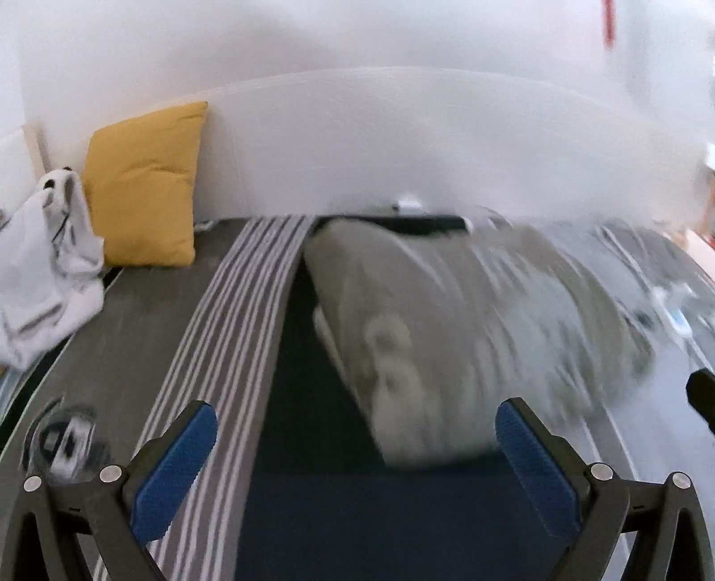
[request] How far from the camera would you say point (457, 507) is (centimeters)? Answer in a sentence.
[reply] The camera sees point (457, 507) at a depth of 26.5 cm.
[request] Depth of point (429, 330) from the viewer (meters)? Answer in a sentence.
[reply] From the lens, point (429, 330) is about 0.287 m away.
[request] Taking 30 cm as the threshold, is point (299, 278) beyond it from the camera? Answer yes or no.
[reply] yes
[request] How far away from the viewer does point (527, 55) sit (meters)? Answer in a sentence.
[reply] Point (527, 55) lies at roughly 0.508 m from the camera.
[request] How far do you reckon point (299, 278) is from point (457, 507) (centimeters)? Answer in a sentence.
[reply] Measured in 3D, the distance from point (299, 278) to point (457, 507) is 43.7 cm.
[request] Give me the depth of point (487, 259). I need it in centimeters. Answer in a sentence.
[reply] From where the picture was taken, point (487, 259) is about 34.4 cm away.
